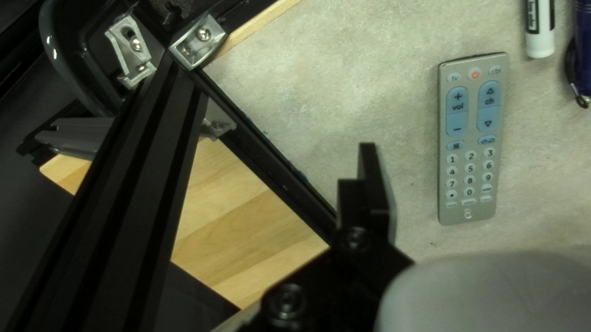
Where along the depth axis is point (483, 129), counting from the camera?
I'd estimate 323mm.

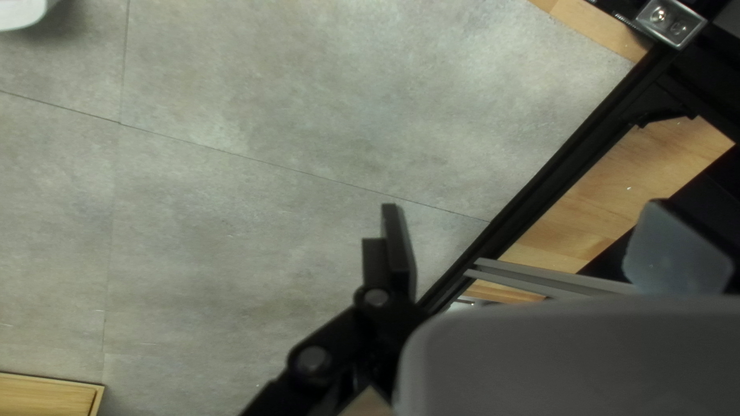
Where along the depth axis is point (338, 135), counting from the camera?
I'd estimate 289mm.

